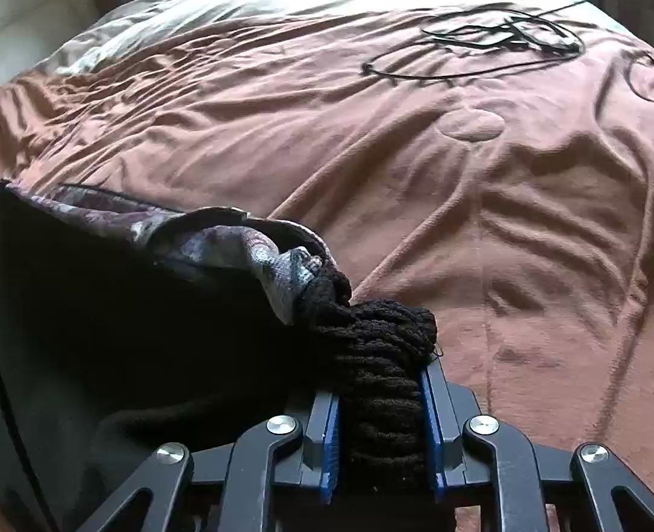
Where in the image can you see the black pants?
[103, 325]

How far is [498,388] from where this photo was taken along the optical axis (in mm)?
161

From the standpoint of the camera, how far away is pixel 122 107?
452mm

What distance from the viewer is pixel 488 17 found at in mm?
421

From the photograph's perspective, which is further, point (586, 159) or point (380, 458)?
point (586, 159)

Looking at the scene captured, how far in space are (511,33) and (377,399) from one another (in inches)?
18.97

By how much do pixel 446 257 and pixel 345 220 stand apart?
70 millimetres

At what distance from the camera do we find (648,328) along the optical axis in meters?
0.15

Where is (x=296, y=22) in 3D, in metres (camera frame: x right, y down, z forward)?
(-0.061, -0.379, 0.505)

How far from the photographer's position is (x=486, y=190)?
22.1cm

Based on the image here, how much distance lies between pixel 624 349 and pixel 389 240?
151 mm

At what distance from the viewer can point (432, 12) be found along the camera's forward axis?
0.46 meters

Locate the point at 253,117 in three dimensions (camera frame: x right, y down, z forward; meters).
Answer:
(-0.071, -0.137, 0.331)

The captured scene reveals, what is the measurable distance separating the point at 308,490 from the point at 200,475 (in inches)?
0.93

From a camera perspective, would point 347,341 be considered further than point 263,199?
No

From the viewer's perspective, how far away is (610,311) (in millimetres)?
163

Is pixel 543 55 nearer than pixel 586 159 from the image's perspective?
No

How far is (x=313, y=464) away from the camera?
7.3 centimetres
